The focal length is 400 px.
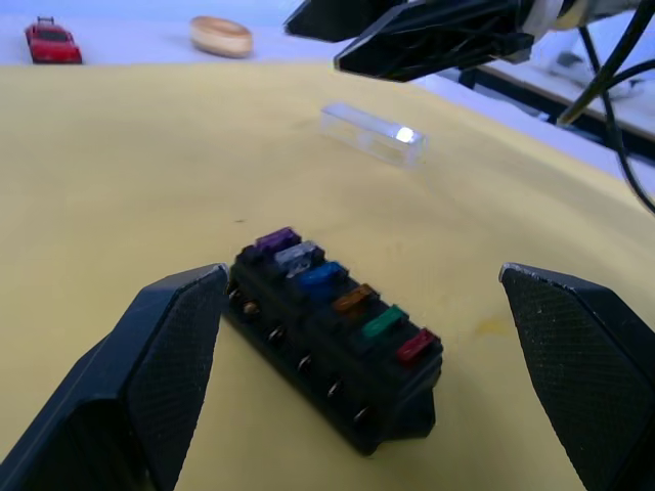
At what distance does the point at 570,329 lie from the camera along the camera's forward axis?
0.075 meters

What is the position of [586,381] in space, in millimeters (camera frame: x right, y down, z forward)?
(46, 24, 70)

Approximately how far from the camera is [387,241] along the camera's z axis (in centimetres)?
26.6

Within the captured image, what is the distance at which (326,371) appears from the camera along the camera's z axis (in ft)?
0.515

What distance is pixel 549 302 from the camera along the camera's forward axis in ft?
0.270

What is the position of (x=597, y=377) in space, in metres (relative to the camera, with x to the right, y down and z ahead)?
(0.046, 0.022, 0.067)

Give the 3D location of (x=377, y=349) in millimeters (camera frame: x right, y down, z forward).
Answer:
(19, 40, 154)

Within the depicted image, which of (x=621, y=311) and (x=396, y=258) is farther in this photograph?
(x=396, y=258)

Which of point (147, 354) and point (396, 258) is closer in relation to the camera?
point (147, 354)

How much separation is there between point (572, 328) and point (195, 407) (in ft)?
0.243

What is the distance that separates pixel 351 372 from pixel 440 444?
5.2 centimetres

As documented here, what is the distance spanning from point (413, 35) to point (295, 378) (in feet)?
0.465

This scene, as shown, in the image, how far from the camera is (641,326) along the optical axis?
6.7cm

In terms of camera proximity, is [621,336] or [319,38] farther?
[319,38]

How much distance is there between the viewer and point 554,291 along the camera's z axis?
81mm

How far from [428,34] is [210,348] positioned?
5.30 inches

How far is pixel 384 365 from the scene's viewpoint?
14.8cm

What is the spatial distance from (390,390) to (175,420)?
88mm

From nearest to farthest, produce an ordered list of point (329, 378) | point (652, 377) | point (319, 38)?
point (652, 377) < point (329, 378) < point (319, 38)

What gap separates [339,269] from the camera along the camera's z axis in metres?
0.185

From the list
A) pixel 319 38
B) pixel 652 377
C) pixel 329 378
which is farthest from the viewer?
pixel 319 38

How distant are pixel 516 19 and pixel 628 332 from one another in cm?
14.5

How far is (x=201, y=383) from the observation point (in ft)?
0.271
